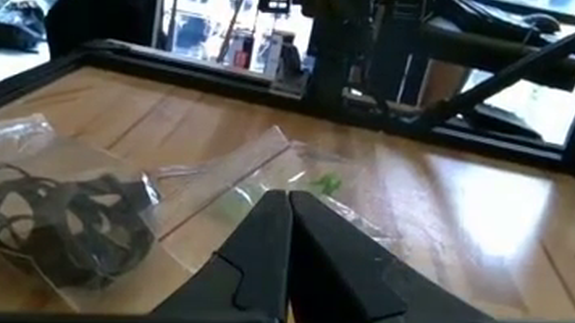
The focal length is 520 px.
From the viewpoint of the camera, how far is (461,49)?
1213mm

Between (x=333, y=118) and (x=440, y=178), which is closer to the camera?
(x=440, y=178)

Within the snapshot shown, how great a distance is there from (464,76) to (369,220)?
2.830 ft

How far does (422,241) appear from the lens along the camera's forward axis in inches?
19.96

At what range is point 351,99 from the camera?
30.47 inches

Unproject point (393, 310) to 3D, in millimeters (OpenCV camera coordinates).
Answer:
(12, 17, 63)

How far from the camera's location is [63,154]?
0.389m

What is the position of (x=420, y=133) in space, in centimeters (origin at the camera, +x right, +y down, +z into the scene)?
(19.4, -4.3, 79.1)

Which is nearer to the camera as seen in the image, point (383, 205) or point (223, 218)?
point (223, 218)

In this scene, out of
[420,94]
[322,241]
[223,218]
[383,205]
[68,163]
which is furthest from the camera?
[420,94]

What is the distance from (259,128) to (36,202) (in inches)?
14.09

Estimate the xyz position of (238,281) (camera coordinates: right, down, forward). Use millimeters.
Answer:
(-6, 15, 68)

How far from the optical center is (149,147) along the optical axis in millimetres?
534

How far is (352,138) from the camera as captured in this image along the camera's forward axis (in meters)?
0.721

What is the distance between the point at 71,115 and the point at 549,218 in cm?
55.0

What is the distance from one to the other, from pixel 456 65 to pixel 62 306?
113.1 cm

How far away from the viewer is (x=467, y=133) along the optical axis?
33.02 inches

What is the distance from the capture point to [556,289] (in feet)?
1.576

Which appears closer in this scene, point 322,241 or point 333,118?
point 322,241

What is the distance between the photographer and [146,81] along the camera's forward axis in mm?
717

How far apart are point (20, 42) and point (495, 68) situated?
11.127 ft

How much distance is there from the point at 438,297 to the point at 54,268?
0.291 meters

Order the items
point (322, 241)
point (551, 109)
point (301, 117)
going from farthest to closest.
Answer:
point (551, 109), point (301, 117), point (322, 241)
